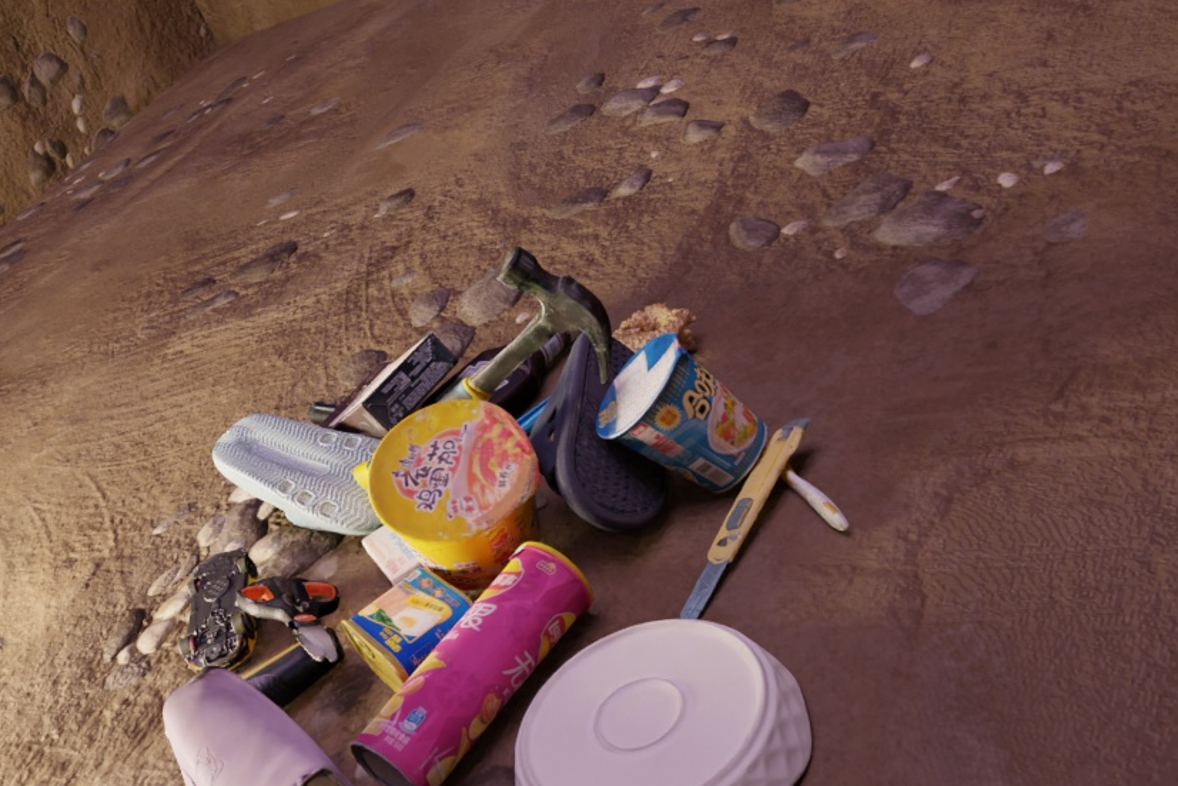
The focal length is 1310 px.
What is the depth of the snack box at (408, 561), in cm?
118.0
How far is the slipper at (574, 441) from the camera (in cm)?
112.6
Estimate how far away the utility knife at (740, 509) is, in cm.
100.2
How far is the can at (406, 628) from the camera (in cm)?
105.2
